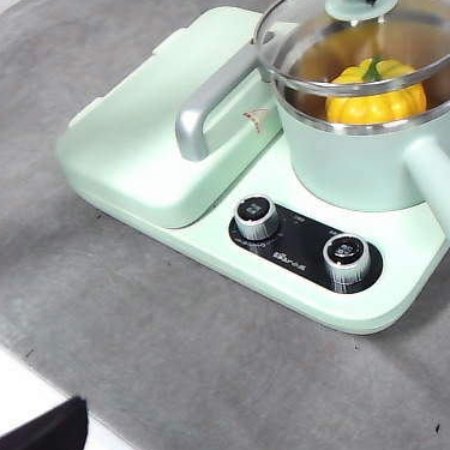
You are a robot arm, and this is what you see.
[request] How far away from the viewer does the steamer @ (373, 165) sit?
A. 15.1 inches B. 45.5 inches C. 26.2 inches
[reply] A.
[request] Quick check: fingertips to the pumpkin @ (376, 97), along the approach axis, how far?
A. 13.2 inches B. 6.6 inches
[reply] A.
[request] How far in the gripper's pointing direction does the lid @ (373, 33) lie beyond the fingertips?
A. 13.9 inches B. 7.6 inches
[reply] A.
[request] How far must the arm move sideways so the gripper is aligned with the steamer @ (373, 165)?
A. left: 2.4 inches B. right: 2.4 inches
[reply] B.
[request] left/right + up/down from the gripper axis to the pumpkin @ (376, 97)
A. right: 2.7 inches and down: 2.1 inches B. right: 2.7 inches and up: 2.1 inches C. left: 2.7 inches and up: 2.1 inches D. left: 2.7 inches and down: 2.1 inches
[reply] B.
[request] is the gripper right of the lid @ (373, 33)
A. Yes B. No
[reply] B.
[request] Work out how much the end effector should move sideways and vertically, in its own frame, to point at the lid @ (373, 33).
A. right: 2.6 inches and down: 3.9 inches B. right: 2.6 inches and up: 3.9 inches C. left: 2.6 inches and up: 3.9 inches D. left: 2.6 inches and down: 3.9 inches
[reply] B.
